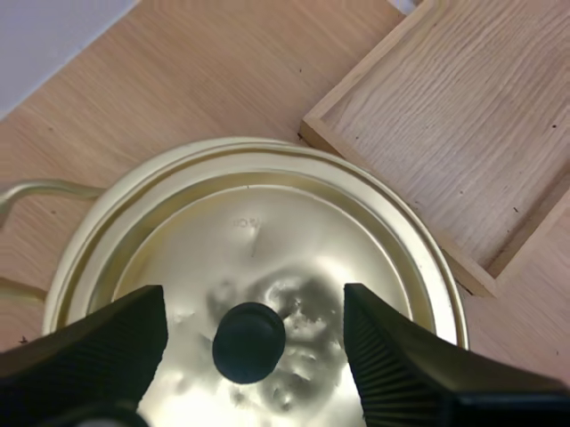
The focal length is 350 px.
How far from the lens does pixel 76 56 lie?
9.17 inches

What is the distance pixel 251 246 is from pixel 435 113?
165 millimetres

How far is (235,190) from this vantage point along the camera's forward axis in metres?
0.159

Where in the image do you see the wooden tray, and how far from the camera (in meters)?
(462, 116), 0.237 meters

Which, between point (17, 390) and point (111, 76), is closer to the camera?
point (17, 390)

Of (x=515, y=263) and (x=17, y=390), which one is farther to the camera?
(x=515, y=263)

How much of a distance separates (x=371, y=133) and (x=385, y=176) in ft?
0.099

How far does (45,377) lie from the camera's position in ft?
0.217

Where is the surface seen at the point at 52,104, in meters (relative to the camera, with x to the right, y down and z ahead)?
(-0.159, -0.072, 0.227)

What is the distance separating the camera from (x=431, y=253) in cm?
15.2

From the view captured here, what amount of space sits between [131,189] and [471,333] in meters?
0.222

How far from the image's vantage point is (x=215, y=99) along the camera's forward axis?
23.6 centimetres

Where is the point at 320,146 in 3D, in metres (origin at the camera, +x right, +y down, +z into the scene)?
(0.019, -0.043, 0.223)

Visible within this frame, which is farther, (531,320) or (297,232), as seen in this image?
(531,320)

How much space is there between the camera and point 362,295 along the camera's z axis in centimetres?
10.6

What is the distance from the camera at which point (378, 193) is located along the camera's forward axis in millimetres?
157

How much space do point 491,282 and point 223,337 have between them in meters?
0.168

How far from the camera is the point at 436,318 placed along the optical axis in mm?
148
